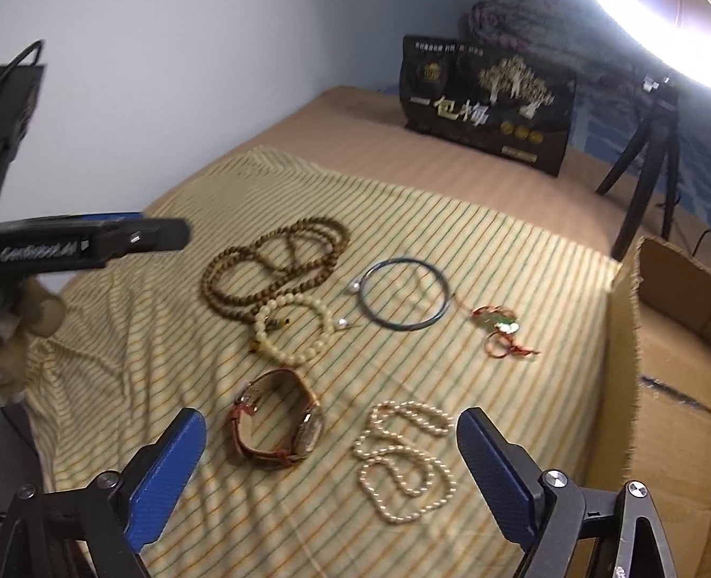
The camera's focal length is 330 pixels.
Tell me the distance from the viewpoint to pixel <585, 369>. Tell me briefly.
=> Pixel <585, 369> sits about 18.5cm away.
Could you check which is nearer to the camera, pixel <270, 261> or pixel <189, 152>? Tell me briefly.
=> Pretty sure it's pixel <270, 261>.
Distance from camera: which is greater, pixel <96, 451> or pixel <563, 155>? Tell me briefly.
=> Pixel <563, 155> sits farther back.
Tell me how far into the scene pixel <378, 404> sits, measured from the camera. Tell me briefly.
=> Looks like 18.9cm.
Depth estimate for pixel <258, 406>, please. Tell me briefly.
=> Roughly 20.1cm.
